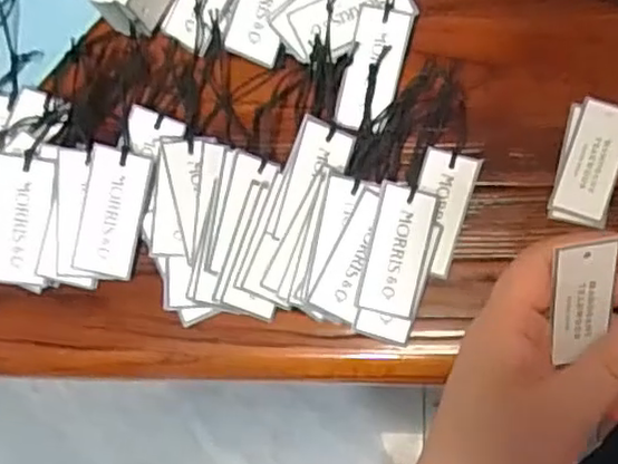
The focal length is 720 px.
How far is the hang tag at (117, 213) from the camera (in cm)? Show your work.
Endpoints: (127, 153), (102, 279)
True span ≈ 5.9 cm
Span in the image = sqrt((127 - 102)^2 + (279 - 153)^2) = 128 px
Distance from the camera = focal length * true span / span in the image = 720 * 5.9 / 128 = 33.2 cm
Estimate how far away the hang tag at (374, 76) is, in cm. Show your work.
Endpoints: (387, 8), (355, 131)
True span ≈ 6.0 cm
Span in the image = sqrt((387 - 355)^2 + (131 - 8)^2) = 127 px
Distance from the camera = focal length * true span / span in the image = 720 * 6.0 / 127 = 34.0 cm
